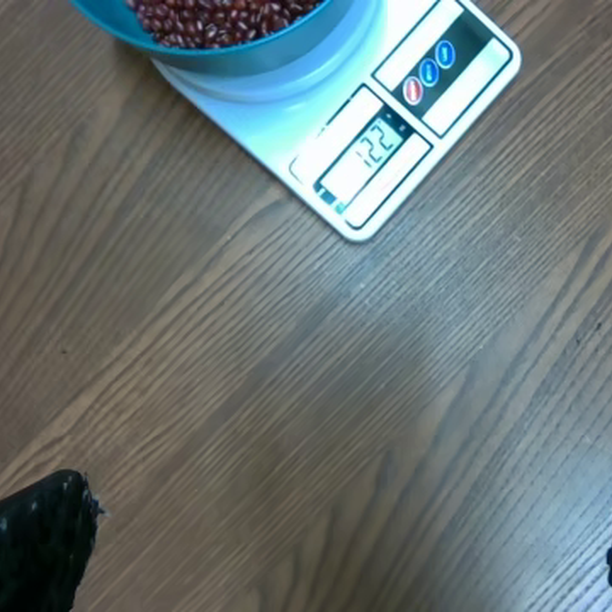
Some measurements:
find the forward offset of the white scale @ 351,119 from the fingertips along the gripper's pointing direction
0.264 m ahead.
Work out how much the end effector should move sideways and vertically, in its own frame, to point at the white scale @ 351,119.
Go 0.007 m left and 0.029 m up.
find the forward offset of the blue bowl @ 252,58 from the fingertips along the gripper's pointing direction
0.215 m ahead.
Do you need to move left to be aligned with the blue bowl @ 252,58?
Yes.
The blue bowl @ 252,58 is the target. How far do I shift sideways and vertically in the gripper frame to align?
You'd move 0.052 m left and 0.063 m up.
